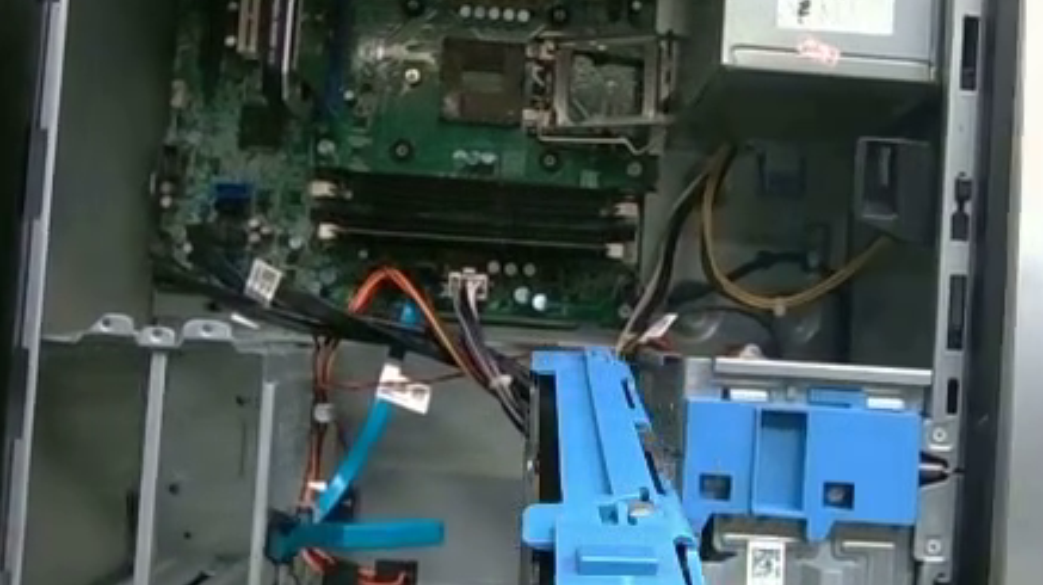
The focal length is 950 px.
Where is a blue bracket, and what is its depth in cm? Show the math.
Location: (827, 462)
Edges: (683, 464), (917, 464)
Span in the image = 917 − 683 = 234 px
True span ≈ 8.1 cm
Distance from the camera = focal length × true span / span in the image = 950 × 8.1 / 234 = 32.9 cm
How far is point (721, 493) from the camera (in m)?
0.33
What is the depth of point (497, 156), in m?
0.48
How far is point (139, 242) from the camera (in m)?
0.45
